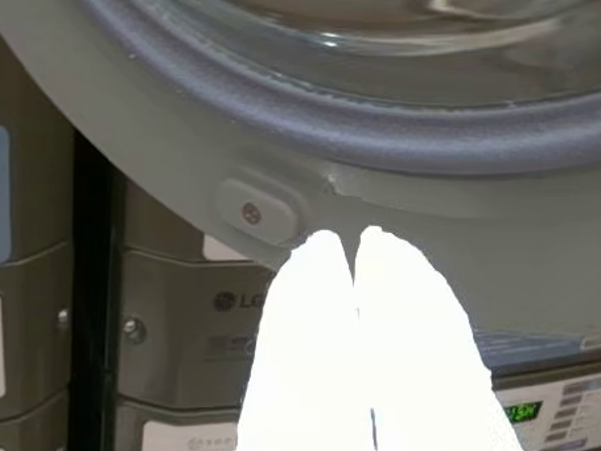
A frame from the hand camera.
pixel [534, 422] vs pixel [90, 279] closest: pixel [90, 279]
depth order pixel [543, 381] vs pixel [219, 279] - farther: pixel [543, 381]
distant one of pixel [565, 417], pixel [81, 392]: pixel [565, 417]
